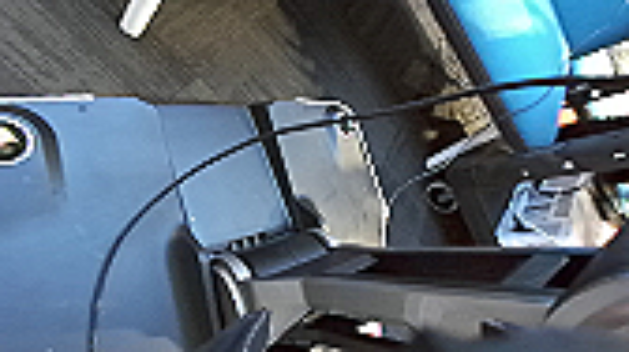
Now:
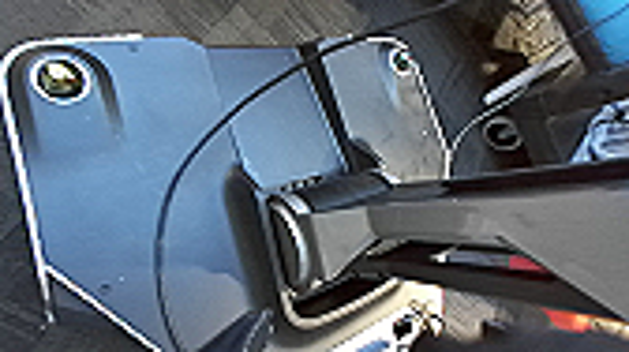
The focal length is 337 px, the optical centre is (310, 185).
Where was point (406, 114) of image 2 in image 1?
[348, 172]
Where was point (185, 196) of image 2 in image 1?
[126, 258]
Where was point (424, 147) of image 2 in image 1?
[365, 204]
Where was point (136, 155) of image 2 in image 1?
[77, 217]
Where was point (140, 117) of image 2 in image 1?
[84, 178]
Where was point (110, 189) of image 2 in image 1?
[45, 253]
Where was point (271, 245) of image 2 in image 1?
[212, 307]
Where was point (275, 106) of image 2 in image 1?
[224, 164]
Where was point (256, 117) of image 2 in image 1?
[205, 175]
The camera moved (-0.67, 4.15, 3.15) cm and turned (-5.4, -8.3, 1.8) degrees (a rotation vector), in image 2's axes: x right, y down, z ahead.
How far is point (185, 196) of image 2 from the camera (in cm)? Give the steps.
Match in image 1: (126, 258)
Lens distortion: small
With the camera's turn undone = (126, 258) rotated by (5.4, 8.3, -1.8) degrees = (189, 226)
Parallax in y = 226 - 196 = 30 px
Pixels from centre = 226 - 185 = 41 px
Depth = (focal length * move down - pixels from centre * move ahead) / parallax = (337 * 4.15 - 41 * 3.15) / 30 = (1398.55 - 129.15) / 30 = 1269.4 / 30 = 42.3 cm
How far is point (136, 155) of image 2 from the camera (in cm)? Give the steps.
Match in image 1: (77, 217)
Lens distortion: small
With the camera's turn undone = (77, 217) rotated by (5.4, 8.3, -1.8) degrees = (144, 190)
Parallax in y = 190 - 155 = 35 px
Pixels from centre = 190 - 185 = 5 px
Depth = (focal length * move down - pixels from centre * move ahead) / parallax = (337 * 4.15 - 5 * 3.15) / 35 = (1398.55 - 15.75) / 35 = 1382.8 / 35 = 39.5 cm
